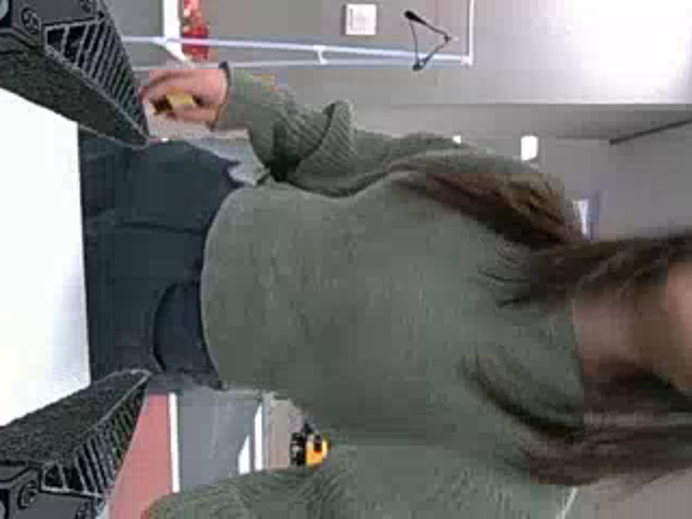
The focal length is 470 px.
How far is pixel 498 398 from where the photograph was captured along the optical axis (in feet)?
1.458

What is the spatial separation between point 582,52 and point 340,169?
1.841 meters

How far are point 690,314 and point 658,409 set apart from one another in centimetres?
9.3

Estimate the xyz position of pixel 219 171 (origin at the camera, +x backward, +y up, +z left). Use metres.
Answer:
(-0.659, 0.125, 0.180)

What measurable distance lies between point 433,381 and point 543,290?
0.136 meters

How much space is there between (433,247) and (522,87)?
5.975 feet

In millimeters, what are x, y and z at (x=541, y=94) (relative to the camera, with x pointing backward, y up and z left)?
(-2026, 712, -840)

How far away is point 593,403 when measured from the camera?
1.439 feet

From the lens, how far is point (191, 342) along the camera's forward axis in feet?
1.959

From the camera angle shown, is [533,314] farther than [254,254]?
No

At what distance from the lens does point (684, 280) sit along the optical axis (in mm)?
412

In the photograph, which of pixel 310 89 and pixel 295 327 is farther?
pixel 310 89

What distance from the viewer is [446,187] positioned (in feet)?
1.641

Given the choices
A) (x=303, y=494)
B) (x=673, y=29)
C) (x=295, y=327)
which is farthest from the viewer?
(x=673, y=29)

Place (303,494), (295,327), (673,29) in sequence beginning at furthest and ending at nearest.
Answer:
1. (673,29)
2. (295,327)
3. (303,494)

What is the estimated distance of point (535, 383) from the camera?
1.449 feet

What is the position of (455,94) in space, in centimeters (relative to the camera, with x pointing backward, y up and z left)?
(-203.2, 71.6, -47.1)

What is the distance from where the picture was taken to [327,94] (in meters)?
2.037

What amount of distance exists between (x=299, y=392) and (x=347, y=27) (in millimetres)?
1812

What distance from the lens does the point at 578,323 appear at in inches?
17.31

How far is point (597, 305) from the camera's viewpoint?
0.437 metres

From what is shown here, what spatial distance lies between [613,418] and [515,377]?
9.2 cm

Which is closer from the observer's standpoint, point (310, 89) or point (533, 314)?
point (533, 314)
